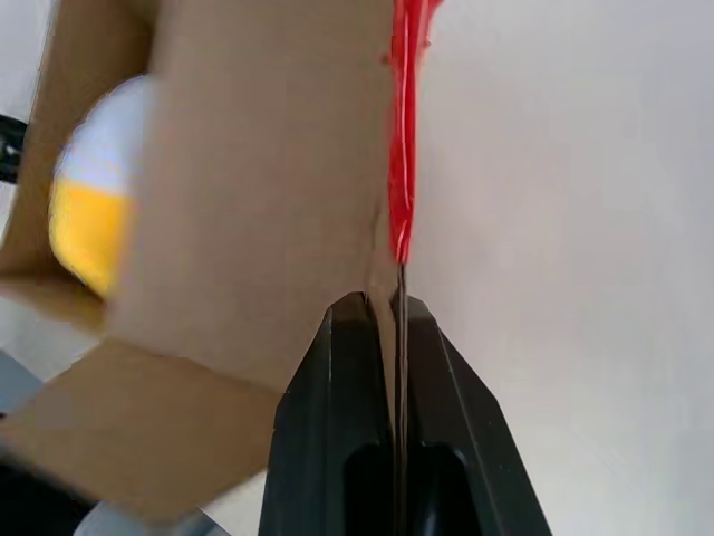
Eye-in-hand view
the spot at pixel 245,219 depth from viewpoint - 0.130 m
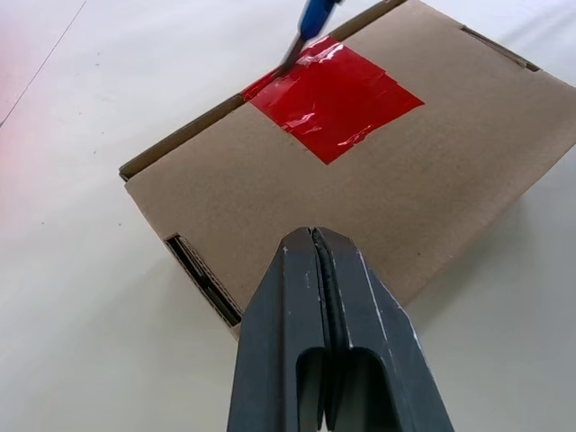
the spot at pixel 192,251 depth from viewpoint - 0.110 m
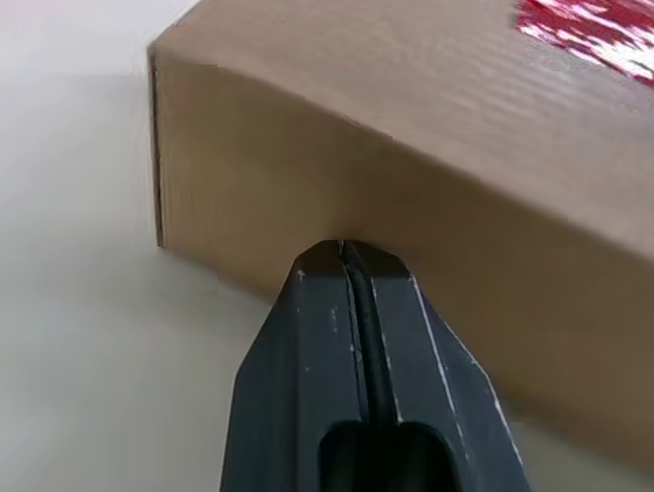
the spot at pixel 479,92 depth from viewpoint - 0.093 m
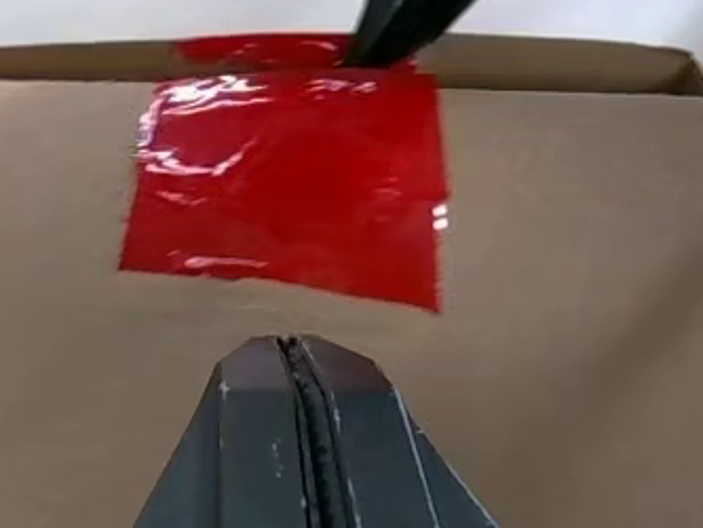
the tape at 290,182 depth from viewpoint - 0.120 m
